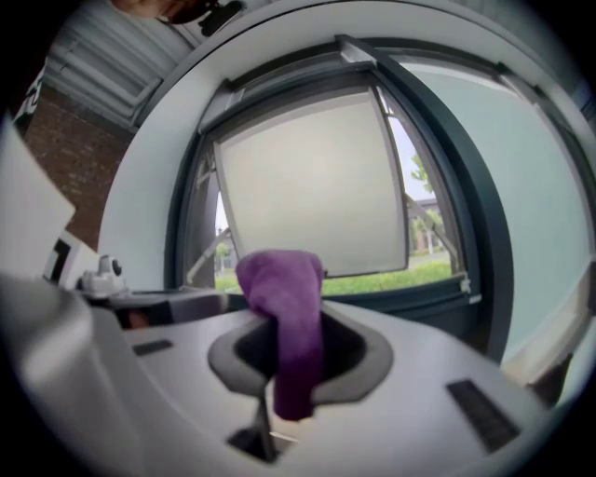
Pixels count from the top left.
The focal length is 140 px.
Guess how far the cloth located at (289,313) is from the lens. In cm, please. 8.0
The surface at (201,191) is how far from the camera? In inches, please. 20.0
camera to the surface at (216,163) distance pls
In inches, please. 22.9
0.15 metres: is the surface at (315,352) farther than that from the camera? No
